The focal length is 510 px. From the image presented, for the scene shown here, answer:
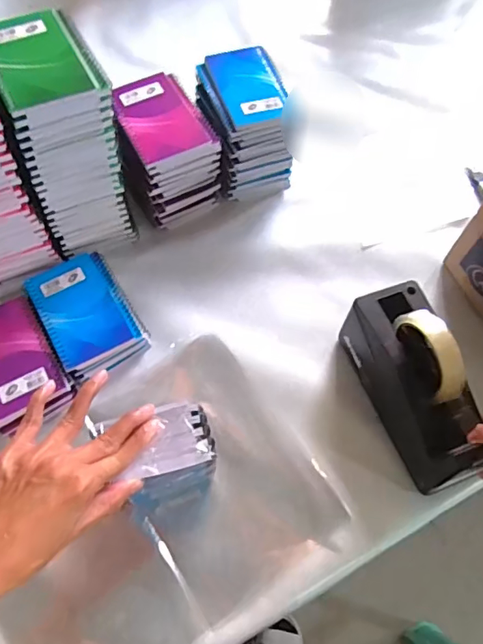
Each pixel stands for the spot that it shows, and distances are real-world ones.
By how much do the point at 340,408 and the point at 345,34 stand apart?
2.291ft

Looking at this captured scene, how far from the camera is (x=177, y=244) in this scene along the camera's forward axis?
681 mm

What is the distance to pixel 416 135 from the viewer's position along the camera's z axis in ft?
2.595

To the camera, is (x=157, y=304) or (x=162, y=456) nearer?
(x=162, y=456)

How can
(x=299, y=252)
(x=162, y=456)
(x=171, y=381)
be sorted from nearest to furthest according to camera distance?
(x=162, y=456), (x=171, y=381), (x=299, y=252)

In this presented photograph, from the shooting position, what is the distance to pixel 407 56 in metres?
0.857

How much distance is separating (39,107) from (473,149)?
0.612 metres

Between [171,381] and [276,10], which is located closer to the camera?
[171,381]

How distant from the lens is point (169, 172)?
604 millimetres

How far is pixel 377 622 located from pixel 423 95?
1.162 m

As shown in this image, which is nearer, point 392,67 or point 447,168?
point 447,168

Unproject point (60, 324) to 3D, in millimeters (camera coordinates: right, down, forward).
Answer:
(-205, 3, 579)

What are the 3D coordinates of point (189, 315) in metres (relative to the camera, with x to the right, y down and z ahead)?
(-0.064, -0.008, 0.632)

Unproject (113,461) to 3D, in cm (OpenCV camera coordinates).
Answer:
(-9.8, 10.7, 39.1)

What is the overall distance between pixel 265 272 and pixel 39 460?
1.242ft

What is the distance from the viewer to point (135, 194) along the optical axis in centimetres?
67.8

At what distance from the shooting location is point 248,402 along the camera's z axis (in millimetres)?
578

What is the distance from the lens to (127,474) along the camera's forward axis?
40.7 cm

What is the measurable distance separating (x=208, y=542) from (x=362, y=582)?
916 mm

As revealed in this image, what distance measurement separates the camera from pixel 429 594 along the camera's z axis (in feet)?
4.060

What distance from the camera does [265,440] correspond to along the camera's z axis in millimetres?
557

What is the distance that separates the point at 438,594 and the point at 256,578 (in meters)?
0.961

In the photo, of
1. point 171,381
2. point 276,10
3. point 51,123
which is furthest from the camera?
point 276,10
